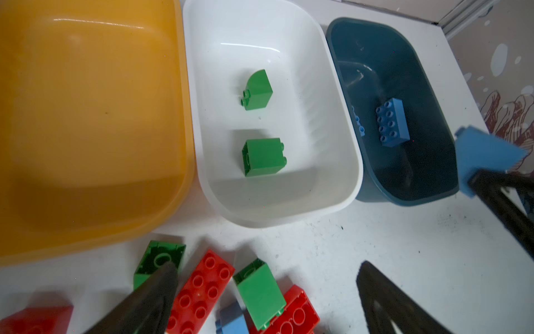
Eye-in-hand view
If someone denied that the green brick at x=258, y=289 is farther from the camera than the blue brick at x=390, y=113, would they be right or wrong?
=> right
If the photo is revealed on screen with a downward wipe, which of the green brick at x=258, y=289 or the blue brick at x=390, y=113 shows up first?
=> the blue brick
